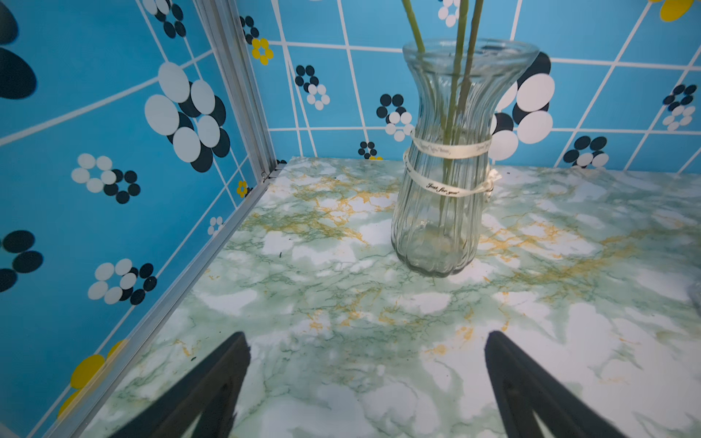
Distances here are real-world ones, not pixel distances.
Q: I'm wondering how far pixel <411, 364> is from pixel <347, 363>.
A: 57 millimeters
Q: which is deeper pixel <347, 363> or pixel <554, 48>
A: Pixel <554, 48>
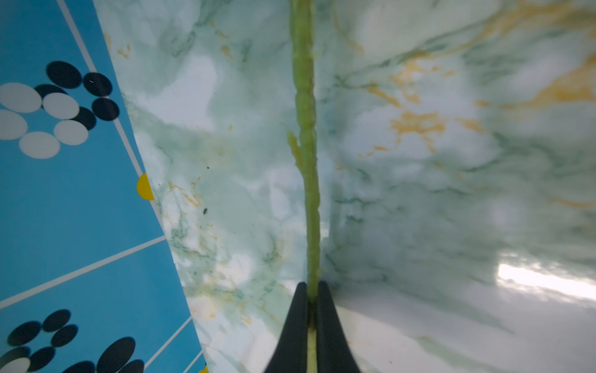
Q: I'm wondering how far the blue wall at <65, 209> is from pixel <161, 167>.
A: 99 millimeters
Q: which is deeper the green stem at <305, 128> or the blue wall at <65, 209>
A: The blue wall
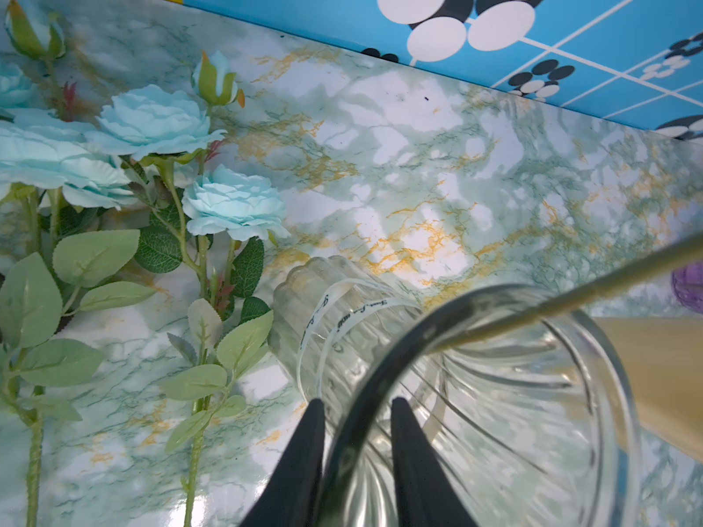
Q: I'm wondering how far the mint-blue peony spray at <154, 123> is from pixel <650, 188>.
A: 664 millimeters
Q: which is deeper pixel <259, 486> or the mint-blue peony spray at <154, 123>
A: Pixel <259, 486>
